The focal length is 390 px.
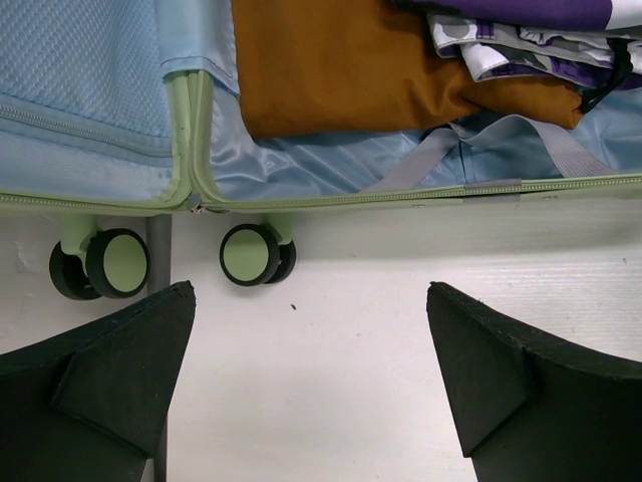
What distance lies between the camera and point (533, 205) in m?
0.334

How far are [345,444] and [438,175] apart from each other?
25.5 cm

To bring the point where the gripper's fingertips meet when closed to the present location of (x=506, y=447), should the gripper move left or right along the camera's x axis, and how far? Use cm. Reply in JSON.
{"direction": "right", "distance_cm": 4.7}

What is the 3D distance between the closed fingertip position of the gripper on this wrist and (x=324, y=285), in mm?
223

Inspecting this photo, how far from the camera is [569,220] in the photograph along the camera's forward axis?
12.85 inches

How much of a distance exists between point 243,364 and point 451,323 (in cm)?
30.3

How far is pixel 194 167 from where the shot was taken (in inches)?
10.87

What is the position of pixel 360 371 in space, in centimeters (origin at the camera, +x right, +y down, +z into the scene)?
(3.4, 11.4, 35.9)

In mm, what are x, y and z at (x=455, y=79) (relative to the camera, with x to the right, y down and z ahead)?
(100, -126, 295)

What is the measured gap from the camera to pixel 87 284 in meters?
0.307

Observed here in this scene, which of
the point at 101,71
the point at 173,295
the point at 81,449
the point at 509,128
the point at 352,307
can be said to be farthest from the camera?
the point at 352,307

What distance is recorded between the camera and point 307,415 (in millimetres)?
368

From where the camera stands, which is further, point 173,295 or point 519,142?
point 519,142

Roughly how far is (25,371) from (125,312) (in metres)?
0.041

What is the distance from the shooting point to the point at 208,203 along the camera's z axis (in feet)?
0.891

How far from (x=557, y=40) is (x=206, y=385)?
42.3 centimetres

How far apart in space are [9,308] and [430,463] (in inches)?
14.77

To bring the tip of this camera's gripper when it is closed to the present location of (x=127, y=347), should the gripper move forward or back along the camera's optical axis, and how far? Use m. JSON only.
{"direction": "back", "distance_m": 0.049}

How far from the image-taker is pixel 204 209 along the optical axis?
0.910 feet

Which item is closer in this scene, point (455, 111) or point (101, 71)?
point (101, 71)

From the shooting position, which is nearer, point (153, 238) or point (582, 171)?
point (582, 171)

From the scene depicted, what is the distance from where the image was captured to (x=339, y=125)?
1.081 feet

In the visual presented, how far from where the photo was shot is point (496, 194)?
0.227 m

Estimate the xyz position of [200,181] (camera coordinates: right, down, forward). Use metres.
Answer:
(-0.087, -0.046, 0.275)

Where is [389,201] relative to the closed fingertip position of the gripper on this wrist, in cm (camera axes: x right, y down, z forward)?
(4.7, -4.4, 9.5)

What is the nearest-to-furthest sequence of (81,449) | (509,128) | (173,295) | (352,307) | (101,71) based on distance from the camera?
(81,449) < (173,295) < (101,71) < (509,128) < (352,307)
